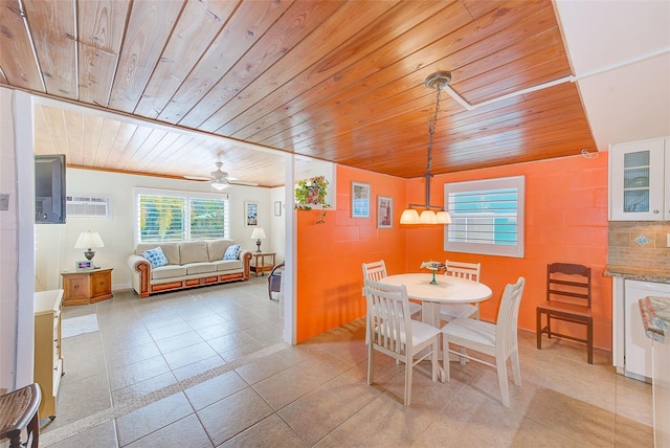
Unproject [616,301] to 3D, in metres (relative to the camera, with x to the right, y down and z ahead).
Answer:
(2.52, 0.70, 2.45)

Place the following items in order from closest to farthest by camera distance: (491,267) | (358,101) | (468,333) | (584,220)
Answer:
1. (358,101)
2. (468,333)
3. (584,220)
4. (491,267)

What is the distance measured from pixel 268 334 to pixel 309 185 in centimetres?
186

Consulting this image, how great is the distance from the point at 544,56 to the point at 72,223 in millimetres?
6683

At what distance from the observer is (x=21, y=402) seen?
1255 millimetres

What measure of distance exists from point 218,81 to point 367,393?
95.9 inches

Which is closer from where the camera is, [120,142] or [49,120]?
[49,120]

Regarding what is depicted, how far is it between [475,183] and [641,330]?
2156 mm

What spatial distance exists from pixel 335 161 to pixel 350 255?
1242 mm

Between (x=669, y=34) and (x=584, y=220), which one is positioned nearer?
(x=669, y=34)

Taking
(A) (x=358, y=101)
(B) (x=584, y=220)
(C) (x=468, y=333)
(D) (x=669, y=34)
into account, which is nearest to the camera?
(D) (x=669, y=34)

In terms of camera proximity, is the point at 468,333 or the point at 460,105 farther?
the point at 468,333

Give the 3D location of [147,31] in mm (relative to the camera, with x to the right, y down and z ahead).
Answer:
(-782, -800, 1135)

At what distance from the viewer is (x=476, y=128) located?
221 centimetres

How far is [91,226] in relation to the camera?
500 centimetres

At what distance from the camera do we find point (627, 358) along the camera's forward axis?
2352mm

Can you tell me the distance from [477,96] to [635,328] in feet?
8.05

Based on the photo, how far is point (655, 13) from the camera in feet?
3.28

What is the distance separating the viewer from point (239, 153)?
11.9ft

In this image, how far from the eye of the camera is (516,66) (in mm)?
1351

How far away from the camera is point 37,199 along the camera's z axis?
1784 mm

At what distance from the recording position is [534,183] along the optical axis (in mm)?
3324

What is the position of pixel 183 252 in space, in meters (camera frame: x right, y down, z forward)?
(-3.13, 0.60, 5.64)
